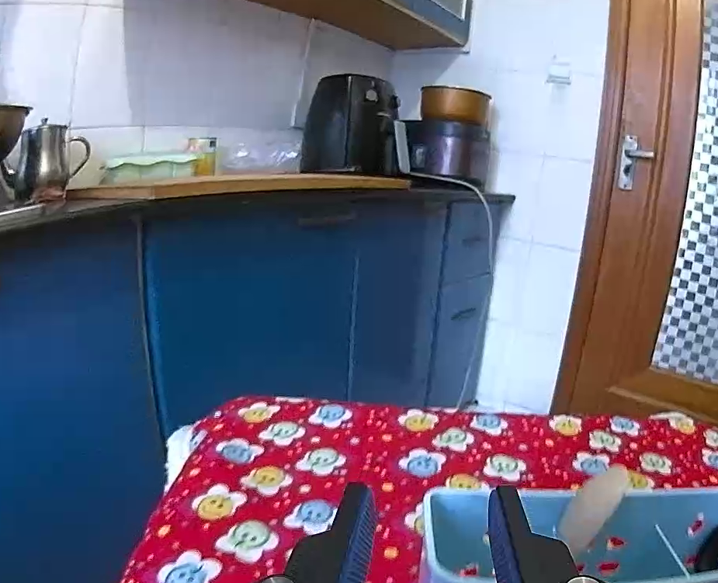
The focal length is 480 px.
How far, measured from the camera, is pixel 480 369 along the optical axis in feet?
5.565

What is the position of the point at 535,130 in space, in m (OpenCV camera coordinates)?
(0.552, -0.550, 1.443)

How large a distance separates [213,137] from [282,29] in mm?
400

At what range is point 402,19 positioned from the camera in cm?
130.0

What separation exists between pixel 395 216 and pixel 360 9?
2.271 ft

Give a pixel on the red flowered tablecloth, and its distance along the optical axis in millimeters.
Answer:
(292,487), 351 millimeters

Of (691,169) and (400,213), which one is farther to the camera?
(691,169)

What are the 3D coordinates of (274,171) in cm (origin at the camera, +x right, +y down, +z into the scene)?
(-19.5, -27.4, 105.6)

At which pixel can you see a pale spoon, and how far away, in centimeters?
(591,502), 17.4 centimeters

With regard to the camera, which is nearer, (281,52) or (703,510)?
(703,510)

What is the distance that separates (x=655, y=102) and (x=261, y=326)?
1.294 m

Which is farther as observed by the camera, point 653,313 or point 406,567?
point 653,313

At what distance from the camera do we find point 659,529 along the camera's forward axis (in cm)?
18.9

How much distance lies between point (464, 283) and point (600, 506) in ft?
4.189

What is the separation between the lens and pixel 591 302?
1.413 m

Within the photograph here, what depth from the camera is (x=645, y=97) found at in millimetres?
1206

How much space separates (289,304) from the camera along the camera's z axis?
2.768 ft

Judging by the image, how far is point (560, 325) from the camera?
1.494 metres

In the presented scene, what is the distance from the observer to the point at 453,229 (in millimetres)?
1292
